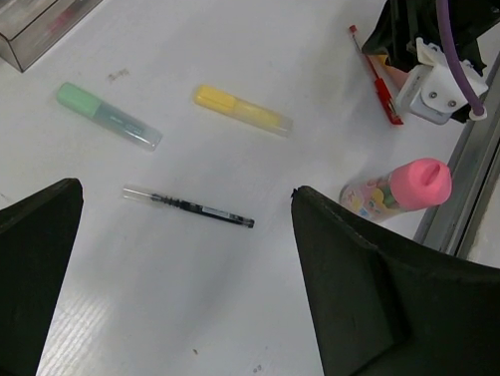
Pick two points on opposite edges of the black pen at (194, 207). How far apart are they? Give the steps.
Real size ≈ 14.0 cm
Endpoints: (124, 190), (254, 222)
Size in pixels = √((254 − 124)² + (222 − 190)²) = 134 px
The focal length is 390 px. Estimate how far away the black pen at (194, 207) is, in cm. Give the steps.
Depth = focal length × real size ÷ size in pixels = 390 × 14.0 ÷ 134 = 40.7 cm
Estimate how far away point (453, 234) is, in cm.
46.9
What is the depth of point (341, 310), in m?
0.10
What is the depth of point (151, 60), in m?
0.46
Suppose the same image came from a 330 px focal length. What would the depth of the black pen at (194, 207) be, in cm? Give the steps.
Depth = focal length × real size ÷ size in pixels = 330 × 14.0 ÷ 134 = 34.5 cm
